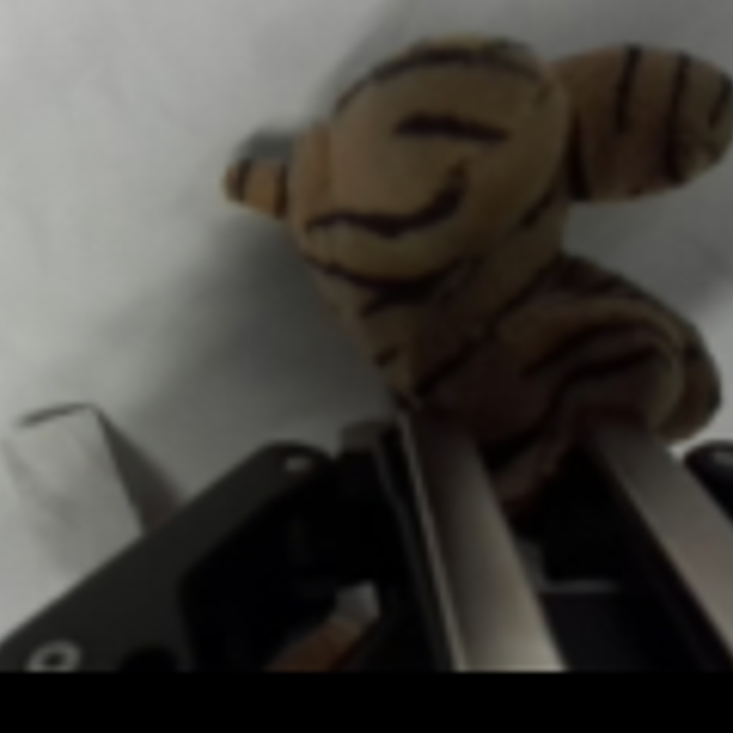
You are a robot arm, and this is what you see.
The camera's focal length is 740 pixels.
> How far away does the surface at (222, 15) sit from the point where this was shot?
approximately 17.3cm
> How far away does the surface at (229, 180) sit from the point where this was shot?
approximately 17.5cm
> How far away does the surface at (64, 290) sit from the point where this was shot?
approximately 19.3cm
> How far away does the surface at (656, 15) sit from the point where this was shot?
approximately 18.3cm
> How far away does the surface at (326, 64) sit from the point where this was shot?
approximately 18.0cm
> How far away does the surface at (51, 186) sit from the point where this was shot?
approximately 18.4cm
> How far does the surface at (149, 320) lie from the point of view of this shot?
approximately 19.8cm
